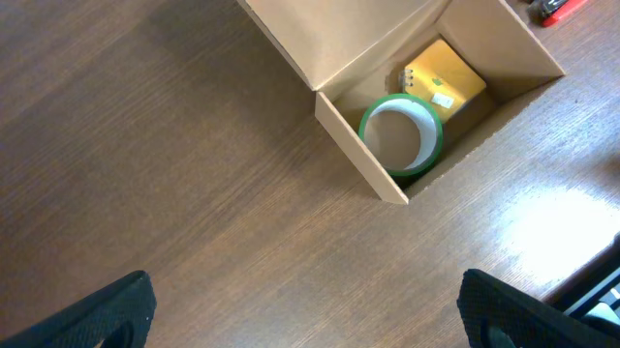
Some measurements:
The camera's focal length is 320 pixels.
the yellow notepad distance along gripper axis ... 30 cm.
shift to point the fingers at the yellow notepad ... 15 cm right, 1 cm up.
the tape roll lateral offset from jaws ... 10 cm right.
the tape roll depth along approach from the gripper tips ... 28 cm.
